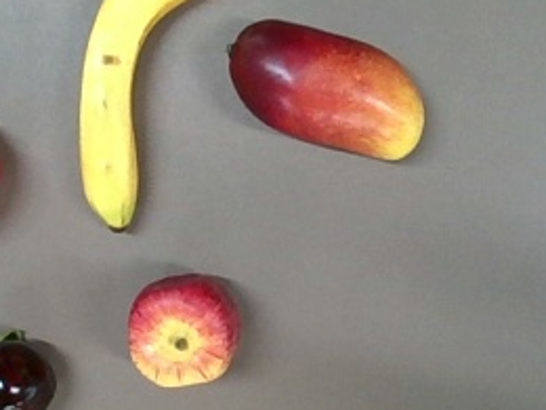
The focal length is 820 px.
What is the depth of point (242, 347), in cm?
54.3
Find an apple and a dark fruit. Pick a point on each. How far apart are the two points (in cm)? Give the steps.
Apple: pixel (181, 316), depth ≈ 48.0 cm
Dark fruit: pixel (5, 385), depth ≈ 51.3 cm
Difference across the image ≈ 12.1 cm
Depth difference = 51.3 - 48.0 = 3.3 cm
Straight-line distance = √(difference across the image² + depth difference²) = √(12.1² + 3.3²) = 12.5 cm
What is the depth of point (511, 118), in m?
0.504
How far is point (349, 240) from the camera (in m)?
0.526
